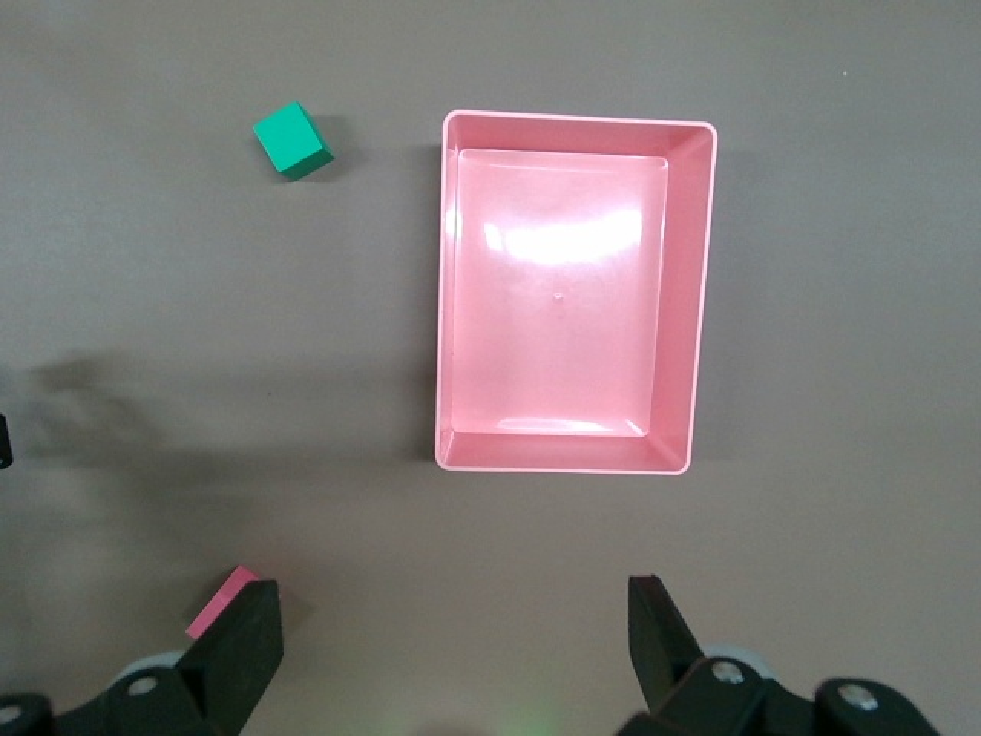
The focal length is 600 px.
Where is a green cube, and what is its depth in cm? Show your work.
Location: (287, 134)
Edges: (268, 156), (316, 128)
Size in the image = sqrt((316 - 268)^2 + (156 - 128)^2) = 56 px
Physical size ≈ 5.2 cm
Distance = focal length * physical size / size in the image = 600 * 5.2 / 56 = 55.7 cm
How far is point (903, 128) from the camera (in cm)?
61.3
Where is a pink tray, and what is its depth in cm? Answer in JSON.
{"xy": [577, 218], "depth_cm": 62.0}
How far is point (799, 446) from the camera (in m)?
0.664
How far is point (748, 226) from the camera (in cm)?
62.5
